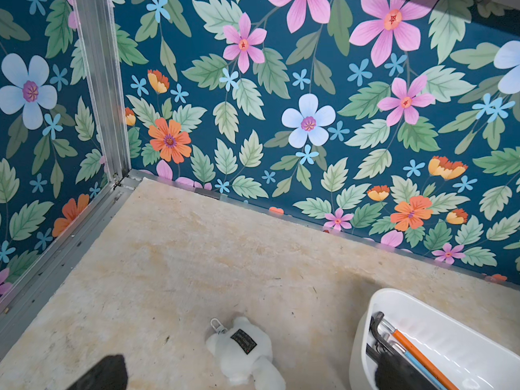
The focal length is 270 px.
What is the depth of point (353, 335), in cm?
41.0
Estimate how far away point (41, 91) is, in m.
0.371
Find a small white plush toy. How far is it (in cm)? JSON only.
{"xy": [241, 347], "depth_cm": 32.1}
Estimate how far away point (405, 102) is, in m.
0.414
